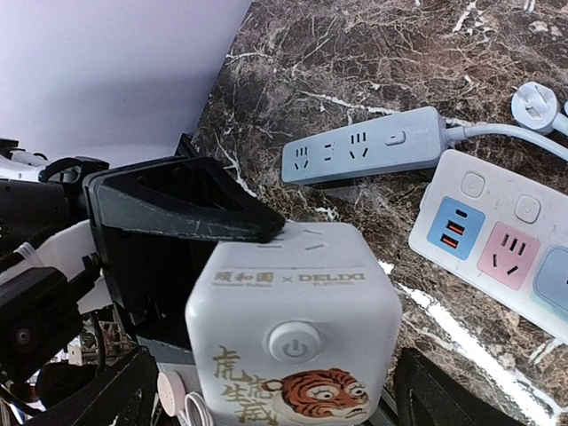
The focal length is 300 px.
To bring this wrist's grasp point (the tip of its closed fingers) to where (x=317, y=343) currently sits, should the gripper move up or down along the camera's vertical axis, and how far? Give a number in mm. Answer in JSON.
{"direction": "up", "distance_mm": 21}

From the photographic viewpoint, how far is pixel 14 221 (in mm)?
144

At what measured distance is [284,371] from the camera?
0.074 m

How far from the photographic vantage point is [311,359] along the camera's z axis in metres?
0.072

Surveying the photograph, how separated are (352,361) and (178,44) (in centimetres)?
59.2

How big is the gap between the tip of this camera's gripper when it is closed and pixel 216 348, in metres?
0.032

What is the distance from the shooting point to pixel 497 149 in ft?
0.595

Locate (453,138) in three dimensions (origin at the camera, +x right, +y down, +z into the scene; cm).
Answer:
(13.3, -5.6, 19.6)

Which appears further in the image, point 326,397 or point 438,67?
point 438,67

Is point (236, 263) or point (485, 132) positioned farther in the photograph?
point (485, 132)

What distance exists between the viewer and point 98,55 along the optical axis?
0.440m

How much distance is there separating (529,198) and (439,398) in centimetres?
14.7

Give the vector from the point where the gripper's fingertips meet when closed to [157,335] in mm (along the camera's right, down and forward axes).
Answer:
(-61, 10, 46)

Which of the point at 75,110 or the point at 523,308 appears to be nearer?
the point at 523,308

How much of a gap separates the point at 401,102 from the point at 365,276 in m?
0.228

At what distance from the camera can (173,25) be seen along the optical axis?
0.472m

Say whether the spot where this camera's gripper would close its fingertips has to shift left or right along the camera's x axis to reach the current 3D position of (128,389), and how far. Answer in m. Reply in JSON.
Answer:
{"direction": "left", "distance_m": 0.044}

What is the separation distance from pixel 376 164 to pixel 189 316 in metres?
0.204

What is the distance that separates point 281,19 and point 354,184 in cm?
29.9

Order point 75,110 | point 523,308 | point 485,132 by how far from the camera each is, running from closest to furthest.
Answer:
point 523,308
point 485,132
point 75,110

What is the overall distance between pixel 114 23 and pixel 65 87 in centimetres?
15.0

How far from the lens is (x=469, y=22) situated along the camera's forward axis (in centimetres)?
19.3

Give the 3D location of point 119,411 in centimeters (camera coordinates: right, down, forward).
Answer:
(-4.5, 5.7, 6.7)

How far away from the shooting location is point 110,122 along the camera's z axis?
53.3 centimetres

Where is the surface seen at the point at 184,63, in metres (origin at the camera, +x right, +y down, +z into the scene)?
(-0.177, -0.291, 0.521)

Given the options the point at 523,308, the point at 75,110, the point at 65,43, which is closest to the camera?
the point at 523,308

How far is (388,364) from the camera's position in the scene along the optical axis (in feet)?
0.244
